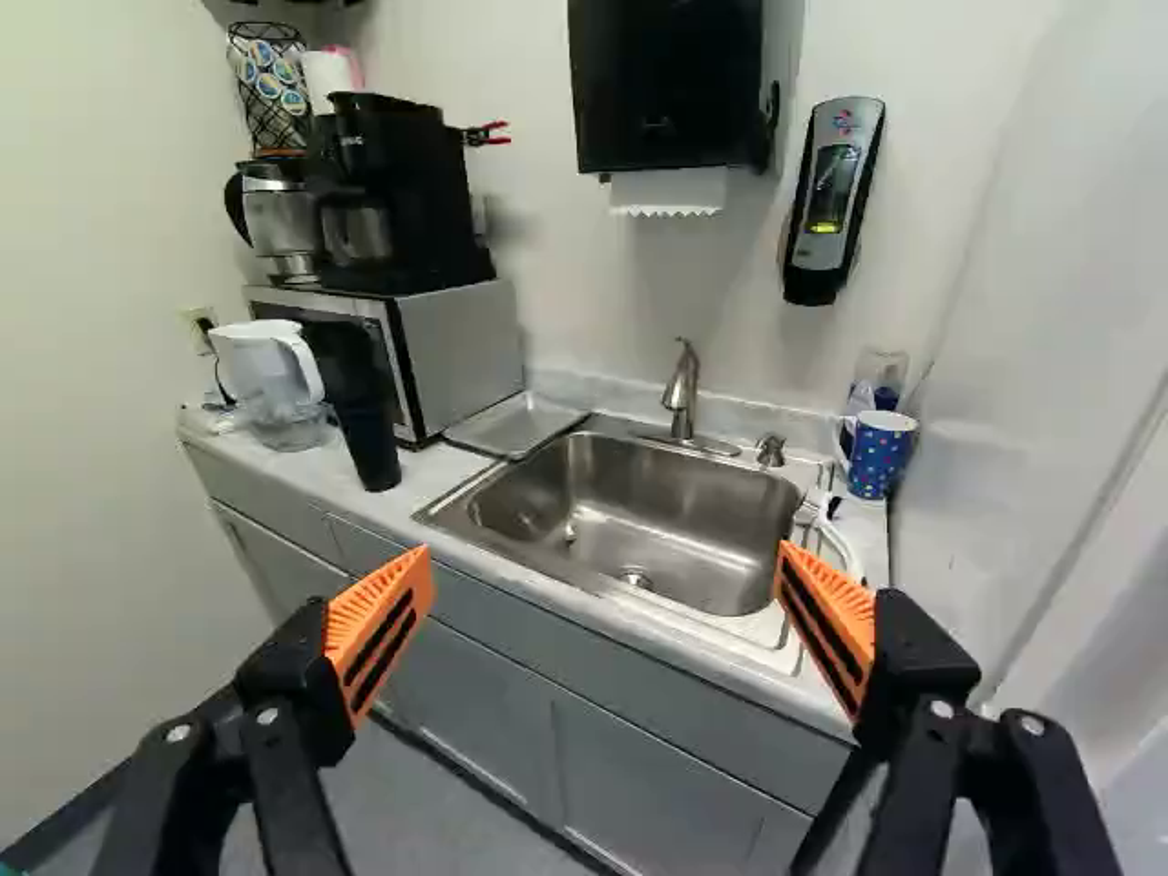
Q1. Would the soap dispenser at pixel (834, 199) go between two walls 0.064 m apart?
A1. No.

Q2. Checking: how far is the shallow metal tray at pixel (515, 426) from my camera right now? Use a full sentence.
A2. The depth at the shallow metal tray at pixel (515, 426) is 1.024 m.

Q3. Which object lies further away from the lens, the cup at pixel (876, 455) or the sink at pixel (639, 521)? Use a full sentence.
A3. Between the cup at pixel (876, 455) and the sink at pixel (639, 521), the object deeper in the scene is the sink.

Q4. How long would a straight line from the sink at pixel (639, 521) to the desk at pixel (440, 479) be? Use a full sentence.
A4. The sink at pixel (639, 521) and the desk at pixel (440, 479) sit about 0.438 m from each other.

